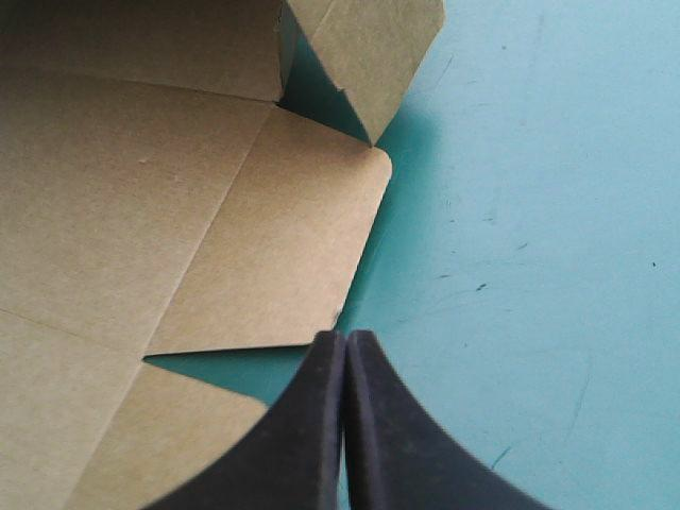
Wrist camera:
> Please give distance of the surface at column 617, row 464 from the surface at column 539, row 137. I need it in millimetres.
Somewhere around 172 millimetres.
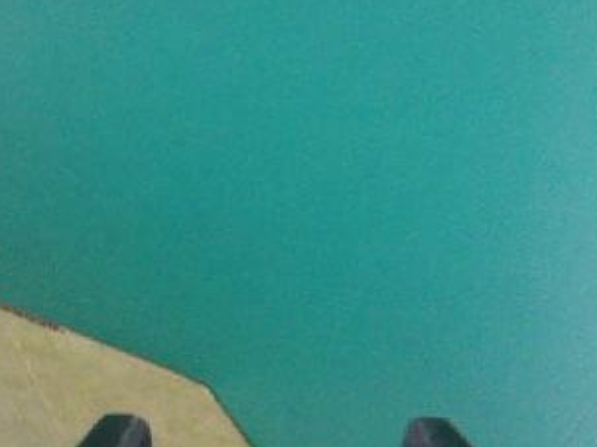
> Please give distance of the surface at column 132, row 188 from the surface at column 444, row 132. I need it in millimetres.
Somewhere around 118 millimetres.
